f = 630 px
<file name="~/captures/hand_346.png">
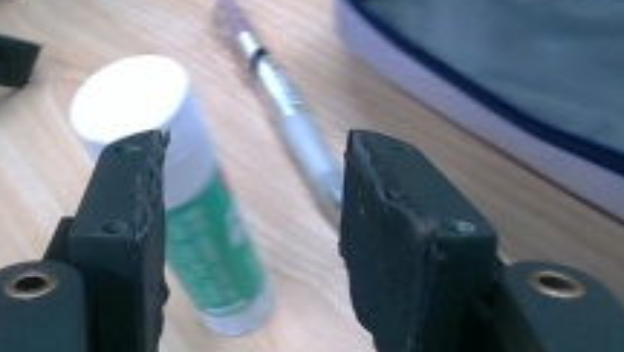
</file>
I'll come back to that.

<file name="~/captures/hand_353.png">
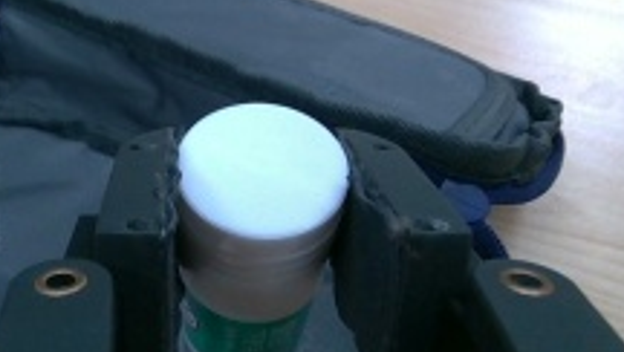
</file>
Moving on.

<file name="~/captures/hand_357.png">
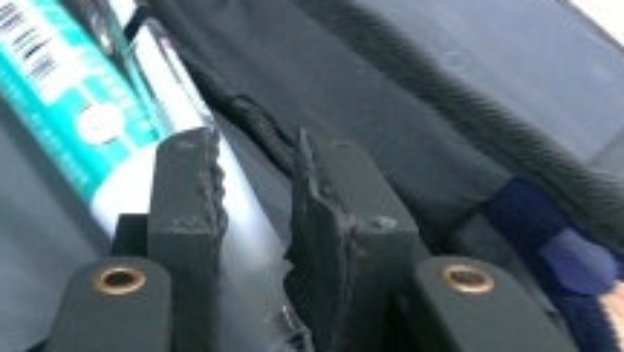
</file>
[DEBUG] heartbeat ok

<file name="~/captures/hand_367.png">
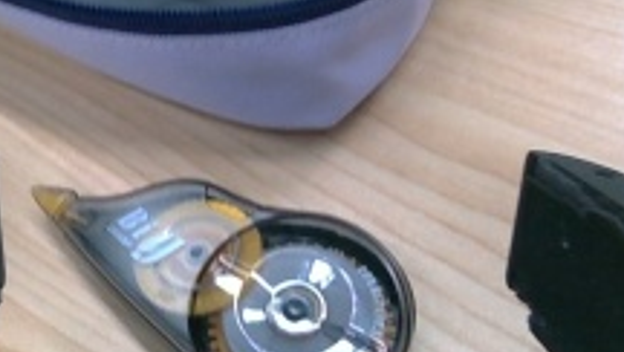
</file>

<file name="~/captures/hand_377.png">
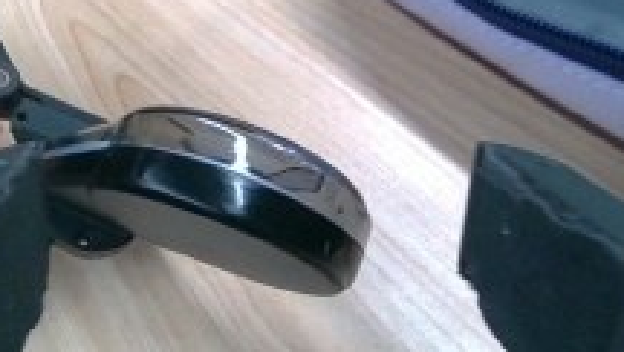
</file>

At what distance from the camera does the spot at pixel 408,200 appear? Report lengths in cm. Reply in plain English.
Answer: From the lens, the spot at pixel 408,200 is about 17.5 cm away.
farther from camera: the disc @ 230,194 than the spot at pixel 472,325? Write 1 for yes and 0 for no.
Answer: 0
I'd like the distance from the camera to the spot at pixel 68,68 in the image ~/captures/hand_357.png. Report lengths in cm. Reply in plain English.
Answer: The depth of the spot at pixel 68,68 in the image ~/captures/hand_357.png is 13.0 cm.
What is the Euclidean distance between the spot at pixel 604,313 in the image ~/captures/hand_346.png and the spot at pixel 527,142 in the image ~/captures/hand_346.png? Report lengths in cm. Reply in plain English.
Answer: As the crow flies, the spot at pixel 604,313 in the image ~/captures/hand_346.png to the spot at pixel 527,142 in the image ~/captures/hand_346.png is 11.4 cm.
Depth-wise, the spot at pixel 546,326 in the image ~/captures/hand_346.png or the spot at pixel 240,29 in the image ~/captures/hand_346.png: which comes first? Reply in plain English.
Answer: Of the spot at pixel 546,326 in the image ~/captures/hand_346.png and the spot at pixel 240,29 in the image ~/captures/hand_346.png, the camera is closer to the spot at pixel 546,326 in the image ~/captures/hand_346.png.
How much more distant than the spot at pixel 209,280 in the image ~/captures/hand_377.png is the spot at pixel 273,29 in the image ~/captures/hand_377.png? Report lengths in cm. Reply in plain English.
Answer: The depth of the spot at pixel 273,29 in the image ~/captures/hand_377.png minus the depth of the spot at pixel 209,280 in the image ~/captures/hand_377.png comes out to 5.7 cm.
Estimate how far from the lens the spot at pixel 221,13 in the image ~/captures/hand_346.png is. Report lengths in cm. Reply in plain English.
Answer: Judging by eye, the spot at pixel 221,13 in the image ~/captures/hand_346.png is 28.2 cm from the camera.
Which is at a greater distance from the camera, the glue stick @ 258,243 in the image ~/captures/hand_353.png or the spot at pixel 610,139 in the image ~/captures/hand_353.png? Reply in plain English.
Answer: Of the glue stick @ 258,243 in the image ~/captures/hand_353.png and the spot at pixel 610,139 in the image ~/captures/hand_353.png, the camera is farther from the spot at pixel 610,139 in the image ~/captures/hand_353.png.
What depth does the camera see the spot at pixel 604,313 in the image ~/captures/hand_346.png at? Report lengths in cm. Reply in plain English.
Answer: Along the camera's viewing axis, the spot at pixel 604,313 in the image ~/captures/hand_346.png is 7.1 cm out.
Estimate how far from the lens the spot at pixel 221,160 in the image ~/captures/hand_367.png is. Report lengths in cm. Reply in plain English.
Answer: Relative to the camera, the spot at pixel 221,160 in the image ~/captures/hand_367.png sits at a depth of 18.0 cm.
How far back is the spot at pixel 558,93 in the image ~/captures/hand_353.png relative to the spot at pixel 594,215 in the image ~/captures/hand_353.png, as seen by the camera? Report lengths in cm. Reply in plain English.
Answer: Along the optical axis, the spot at pixel 558,93 in the image ~/captures/hand_353.png is offset behind the spot at pixel 594,215 in the image ~/captures/hand_353.png by 3.4 cm.
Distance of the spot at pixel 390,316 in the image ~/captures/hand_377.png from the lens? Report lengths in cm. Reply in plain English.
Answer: The range from the camera to the spot at pixel 390,316 in the image ~/captures/hand_377.png is 15.6 cm.
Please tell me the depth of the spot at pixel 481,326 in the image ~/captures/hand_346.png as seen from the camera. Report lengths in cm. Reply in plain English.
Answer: The camera sees the spot at pixel 481,326 in the image ~/captures/hand_346.png at a depth of 7.6 cm.
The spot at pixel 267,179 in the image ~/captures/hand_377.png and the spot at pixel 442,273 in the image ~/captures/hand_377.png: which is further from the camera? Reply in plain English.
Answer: Of the spot at pixel 267,179 in the image ~/captures/hand_377.png and the spot at pixel 442,273 in the image ~/captures/hand_377.png, the camera is farther from the spot at pixel 442,273 in the image ~/captures/hand_377.png.
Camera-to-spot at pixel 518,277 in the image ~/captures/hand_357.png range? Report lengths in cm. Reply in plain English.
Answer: The estimated depth of the spot at pixel 518,277 in the image ~/captures/hand_357.png from the camera is 13.7 cm.
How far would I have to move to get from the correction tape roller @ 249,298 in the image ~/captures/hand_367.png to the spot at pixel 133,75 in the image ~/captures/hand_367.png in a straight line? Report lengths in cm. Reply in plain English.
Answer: The correction tape roller @ 249,298 in the image ~/captures/hand_367.png and the spot at pixel 133,75 in the image ~/captures/hand_367.png sit about 7.1 cm from each other.
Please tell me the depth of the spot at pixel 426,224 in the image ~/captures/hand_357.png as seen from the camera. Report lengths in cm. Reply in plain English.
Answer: Along the camera's viewing axis, the spot at pixel 426,224 in the image ~/captures/hand_357.png is 14.8 cm out.
